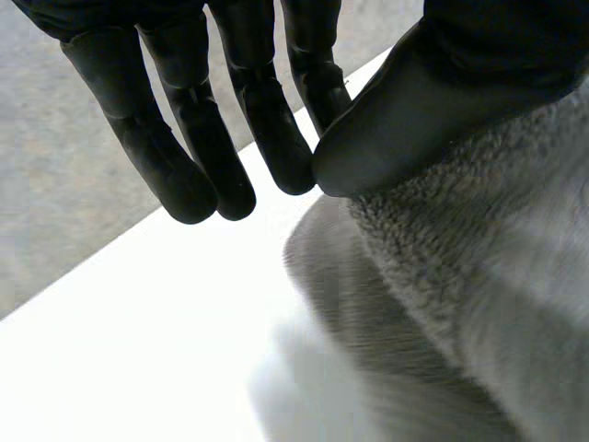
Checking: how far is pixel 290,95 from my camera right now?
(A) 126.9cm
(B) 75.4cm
B
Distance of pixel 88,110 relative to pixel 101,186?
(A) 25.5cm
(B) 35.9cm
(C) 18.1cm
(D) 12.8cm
D
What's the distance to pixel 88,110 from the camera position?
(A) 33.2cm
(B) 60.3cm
B
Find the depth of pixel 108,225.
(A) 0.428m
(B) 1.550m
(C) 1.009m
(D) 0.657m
D
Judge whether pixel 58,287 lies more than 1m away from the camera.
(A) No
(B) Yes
A
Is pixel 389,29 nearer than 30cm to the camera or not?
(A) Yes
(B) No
B
